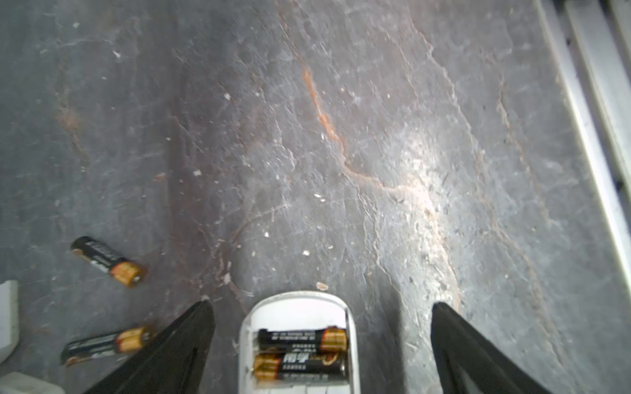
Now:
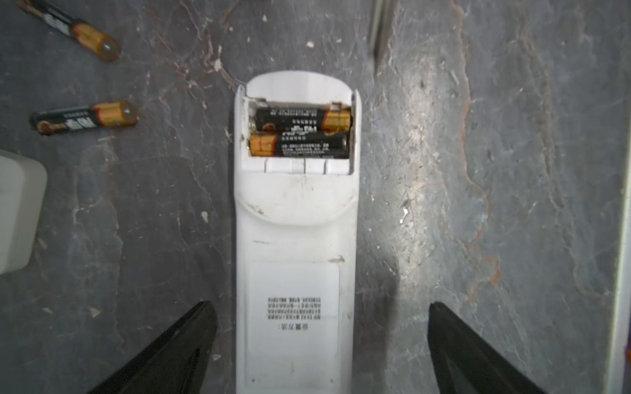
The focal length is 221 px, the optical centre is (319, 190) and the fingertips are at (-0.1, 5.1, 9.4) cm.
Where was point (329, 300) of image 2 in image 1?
out of view
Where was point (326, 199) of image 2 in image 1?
out of view
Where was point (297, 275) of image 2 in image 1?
out of view
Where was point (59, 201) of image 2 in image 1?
out of view
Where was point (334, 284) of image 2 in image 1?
out of view
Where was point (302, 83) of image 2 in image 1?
[300, 310]
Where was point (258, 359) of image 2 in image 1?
out of view
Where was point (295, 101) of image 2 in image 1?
[294, 329]
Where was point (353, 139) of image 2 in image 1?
[351, 362]
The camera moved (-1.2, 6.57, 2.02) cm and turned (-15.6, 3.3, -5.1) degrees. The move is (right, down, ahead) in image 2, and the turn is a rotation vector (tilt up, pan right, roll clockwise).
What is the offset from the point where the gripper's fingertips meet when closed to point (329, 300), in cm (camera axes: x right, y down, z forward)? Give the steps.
Same point in image 1: out of view, so can't triangulate
Depth ~ 9.8 cm
Right of the camera ~ 0.4 cm
Down from the camera ~ 4.6 cm
From the fingertips = (right, down, depth) - fingertips = (0.4, 4.6, 9.8) - (-0.1, 5.1, 9.4) = (0.5, -0.5, 0.4) cm
If I closed now, would that point be between the fingertips? maybe
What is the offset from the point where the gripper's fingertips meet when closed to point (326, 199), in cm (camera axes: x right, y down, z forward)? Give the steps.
Same point in image 1: out of view, so can't triangulate
Depth ~ 9.6 cm
Right of the camera = (x - centre x) * depth / focal length = (326 - 319) * 9.6 / 221 = 0.3 cm
Down from the camera = (y - centre y) * depth / focal length = (199 - 190) * 9.6 / 221 = 0.4 cm
From the fingertips = (right, down, depth) - fingertips = (0.3, 0.4, 9.6) - (-0.1, 5.1, 9.4) = (0.4, -4.7, 0.2) cm
If I closed now, would that point be between the fingertips? no
